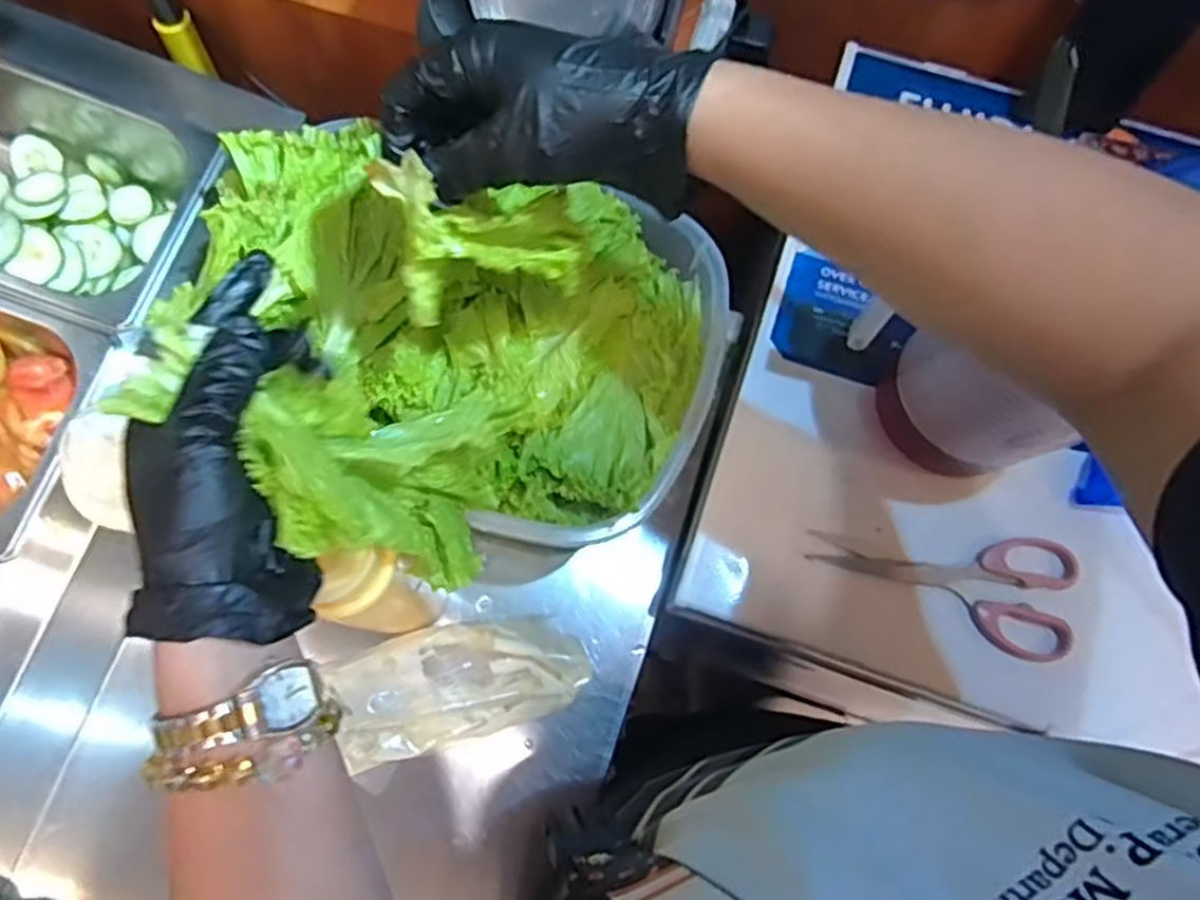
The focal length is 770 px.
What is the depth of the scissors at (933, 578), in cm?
55.1
